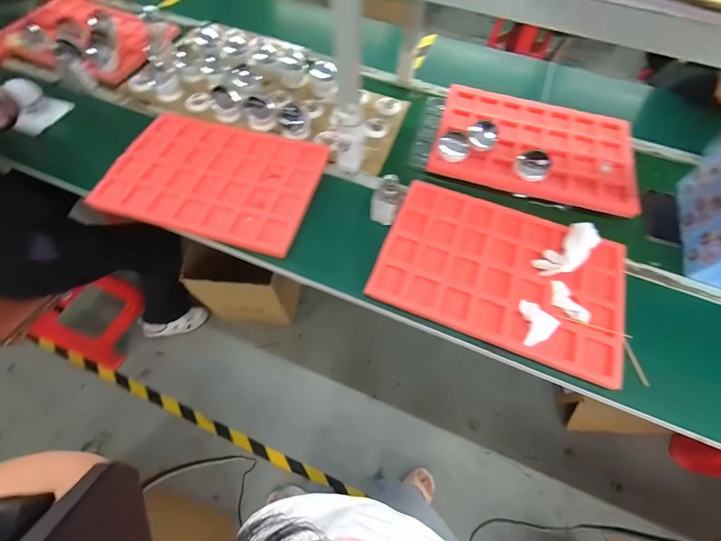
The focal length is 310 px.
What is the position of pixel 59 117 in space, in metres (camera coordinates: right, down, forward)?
(-0.941, -0.479, 0.985)

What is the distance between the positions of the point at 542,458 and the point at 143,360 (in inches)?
64.28

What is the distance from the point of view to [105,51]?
3.332 ft

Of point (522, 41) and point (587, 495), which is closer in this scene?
point (587, 495)

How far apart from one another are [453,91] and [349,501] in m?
1.032

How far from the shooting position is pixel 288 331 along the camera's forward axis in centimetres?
132.7

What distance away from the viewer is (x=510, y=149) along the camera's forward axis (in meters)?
0.826

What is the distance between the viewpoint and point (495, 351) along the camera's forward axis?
61.1 cm

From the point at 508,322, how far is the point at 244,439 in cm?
105.5

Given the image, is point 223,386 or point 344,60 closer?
point 344,60

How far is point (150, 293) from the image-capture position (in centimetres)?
123.6

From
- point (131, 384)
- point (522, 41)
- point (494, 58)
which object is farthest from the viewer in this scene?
point (522, 41)

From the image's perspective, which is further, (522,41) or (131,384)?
(522,41)

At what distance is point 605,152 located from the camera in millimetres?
827

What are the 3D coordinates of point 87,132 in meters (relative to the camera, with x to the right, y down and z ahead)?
(-0.958, -0.485, 1.104)

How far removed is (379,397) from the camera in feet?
4.129

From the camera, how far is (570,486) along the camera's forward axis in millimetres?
1165

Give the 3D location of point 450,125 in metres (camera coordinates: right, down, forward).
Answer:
(0.254, -0.408, 0.885)

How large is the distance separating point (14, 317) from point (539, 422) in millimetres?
1813

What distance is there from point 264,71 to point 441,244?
0.773m

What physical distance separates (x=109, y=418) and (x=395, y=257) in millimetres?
1264

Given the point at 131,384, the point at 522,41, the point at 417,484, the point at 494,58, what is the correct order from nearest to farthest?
the point at 417,484
the point at 131,384
the point at 494,58
the point at 522,41

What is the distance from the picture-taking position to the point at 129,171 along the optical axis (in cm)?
78.7
